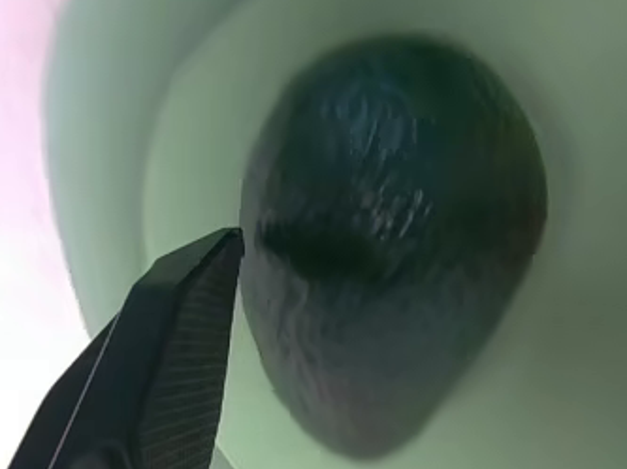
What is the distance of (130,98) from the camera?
0.17 meters

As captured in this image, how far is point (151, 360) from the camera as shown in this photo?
0.09 metres

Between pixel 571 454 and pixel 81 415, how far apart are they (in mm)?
146

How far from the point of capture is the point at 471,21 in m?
0.17

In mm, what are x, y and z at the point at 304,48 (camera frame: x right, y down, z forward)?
(-2, -43, 169)

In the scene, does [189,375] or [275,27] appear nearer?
[189,375]

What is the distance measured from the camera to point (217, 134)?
0.17 meters

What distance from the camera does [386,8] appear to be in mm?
166

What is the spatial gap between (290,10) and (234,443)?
10.6 cm

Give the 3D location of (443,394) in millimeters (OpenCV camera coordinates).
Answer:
(33, 40, 184)

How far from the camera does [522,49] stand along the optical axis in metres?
0.17

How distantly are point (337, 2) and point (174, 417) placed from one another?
0.11 metres

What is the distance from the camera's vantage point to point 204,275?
0.11 m

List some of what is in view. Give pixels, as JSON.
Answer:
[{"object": "avocado", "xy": [383, 228]}]

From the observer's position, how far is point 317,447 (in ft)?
0.62

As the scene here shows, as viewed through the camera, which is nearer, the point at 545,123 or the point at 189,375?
the point at 189,375

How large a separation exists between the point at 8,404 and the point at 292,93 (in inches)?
4.03

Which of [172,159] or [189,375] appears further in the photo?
[172,159]
